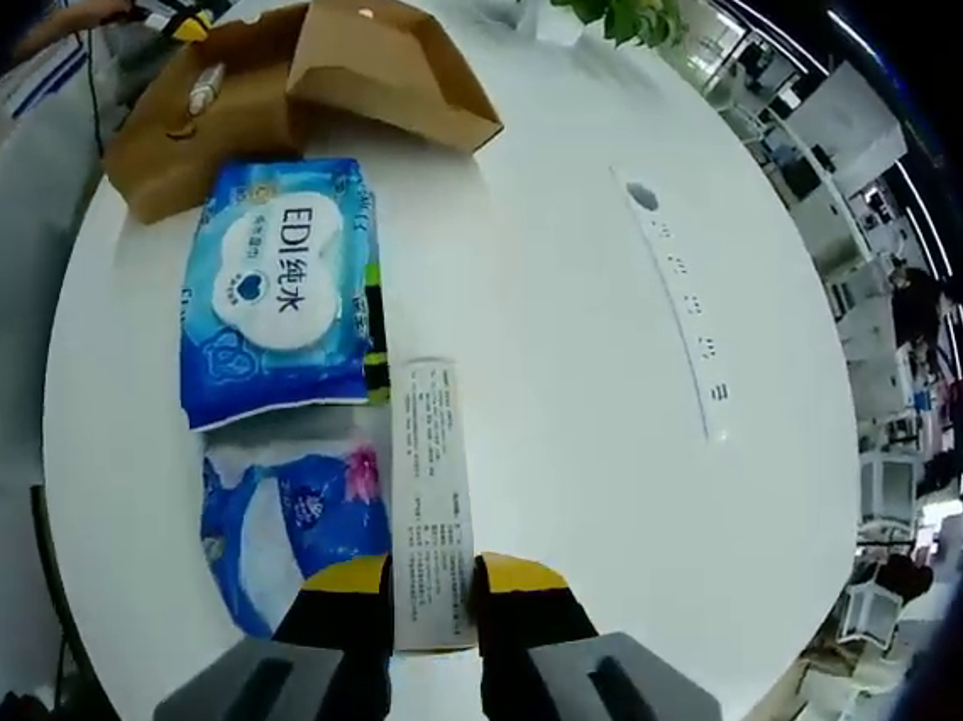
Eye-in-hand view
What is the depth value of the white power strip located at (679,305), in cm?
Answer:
Approximately 25.7 centimetres.
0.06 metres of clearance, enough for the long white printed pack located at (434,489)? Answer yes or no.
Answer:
Yes.
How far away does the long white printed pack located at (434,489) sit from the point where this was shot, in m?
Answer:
Approximately 0.126 metres.
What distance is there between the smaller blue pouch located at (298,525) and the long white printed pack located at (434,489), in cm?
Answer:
Approximately 6.3 centimetres.
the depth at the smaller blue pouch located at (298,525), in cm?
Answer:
Approximately 13.8 centimetres.
